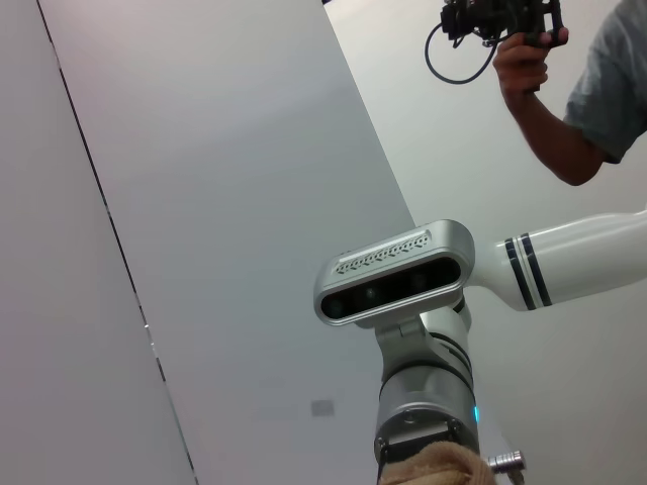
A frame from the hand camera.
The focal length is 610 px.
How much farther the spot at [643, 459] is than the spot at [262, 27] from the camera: 26.6 inches.
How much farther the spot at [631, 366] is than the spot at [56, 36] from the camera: 23.7 inches.
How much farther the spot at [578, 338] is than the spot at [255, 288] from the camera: 29.1 inches.
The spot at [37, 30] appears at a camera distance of 36.8 inches.
